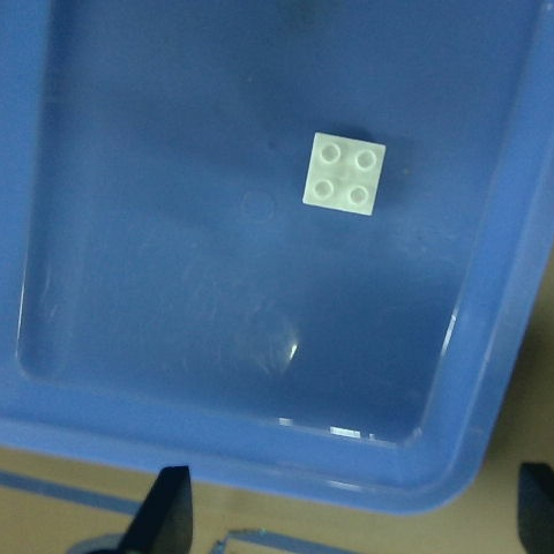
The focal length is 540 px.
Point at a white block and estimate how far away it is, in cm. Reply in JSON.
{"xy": [344, 167], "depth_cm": 24.5}
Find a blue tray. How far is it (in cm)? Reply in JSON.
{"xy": [152, 306], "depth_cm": 27.8}
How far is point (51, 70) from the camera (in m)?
0.251
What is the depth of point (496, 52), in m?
0.253
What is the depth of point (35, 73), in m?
0.248
